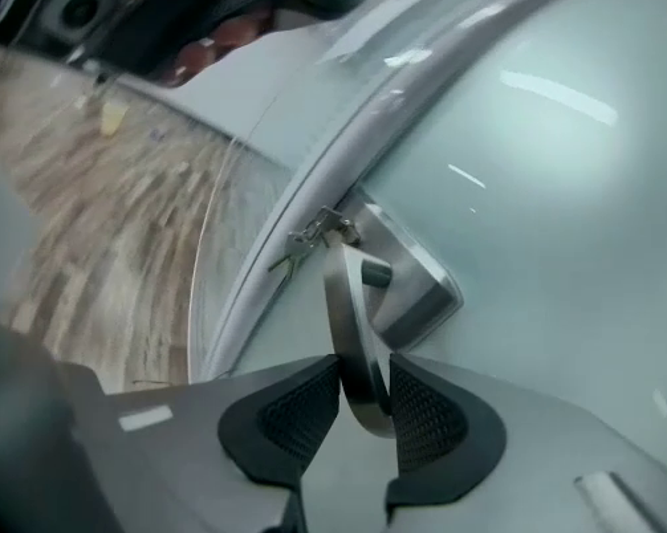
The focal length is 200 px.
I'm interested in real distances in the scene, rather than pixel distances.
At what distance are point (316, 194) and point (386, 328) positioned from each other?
0.133 meters

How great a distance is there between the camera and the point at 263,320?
0.844 feet

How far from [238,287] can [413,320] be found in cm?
23.9

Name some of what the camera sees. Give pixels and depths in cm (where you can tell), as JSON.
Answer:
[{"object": "handle", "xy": [353, 326], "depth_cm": 10.2}, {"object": "key", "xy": [301, 241]}]

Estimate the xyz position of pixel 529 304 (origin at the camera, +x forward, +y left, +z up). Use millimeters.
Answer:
(70, -96, -20)

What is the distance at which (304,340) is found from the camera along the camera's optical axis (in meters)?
0.195

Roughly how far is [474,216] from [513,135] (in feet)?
0.226

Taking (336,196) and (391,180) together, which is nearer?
(391,180)

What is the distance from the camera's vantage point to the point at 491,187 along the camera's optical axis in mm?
95

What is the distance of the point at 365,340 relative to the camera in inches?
3.97

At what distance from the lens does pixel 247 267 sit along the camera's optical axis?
258mm

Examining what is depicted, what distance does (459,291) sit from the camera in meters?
0.100

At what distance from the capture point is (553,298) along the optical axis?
0.061 meters

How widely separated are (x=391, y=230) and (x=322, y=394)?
0.368 ft

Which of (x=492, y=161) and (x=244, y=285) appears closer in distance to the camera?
(x=492, y=161)

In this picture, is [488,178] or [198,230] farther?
[198,230]

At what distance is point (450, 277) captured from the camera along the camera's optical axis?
0.103 m

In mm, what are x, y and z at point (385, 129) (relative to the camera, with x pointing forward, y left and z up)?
(152, -42, 123)
